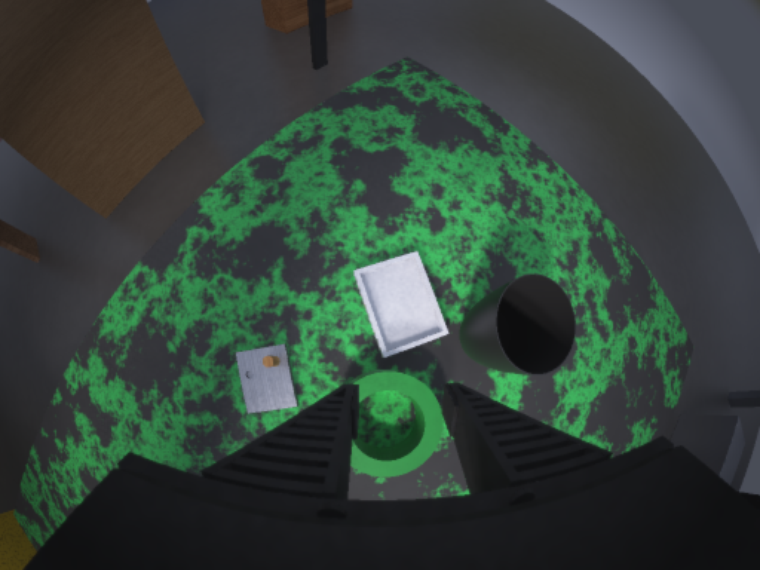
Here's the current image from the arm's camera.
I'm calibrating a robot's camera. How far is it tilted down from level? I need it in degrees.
75
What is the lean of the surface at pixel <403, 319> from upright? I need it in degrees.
90
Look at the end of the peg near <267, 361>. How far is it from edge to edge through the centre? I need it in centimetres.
1.2
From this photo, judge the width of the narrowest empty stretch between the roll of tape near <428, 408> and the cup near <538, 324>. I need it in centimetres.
6.0
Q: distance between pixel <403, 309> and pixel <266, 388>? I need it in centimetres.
18.4
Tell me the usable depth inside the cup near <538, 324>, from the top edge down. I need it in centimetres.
11.6
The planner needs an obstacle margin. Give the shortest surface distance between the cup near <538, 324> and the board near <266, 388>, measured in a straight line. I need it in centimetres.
19.8
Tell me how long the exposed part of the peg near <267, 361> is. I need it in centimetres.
3.0
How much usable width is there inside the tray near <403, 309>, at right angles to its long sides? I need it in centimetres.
6.9
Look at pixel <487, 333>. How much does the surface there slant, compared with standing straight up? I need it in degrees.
1
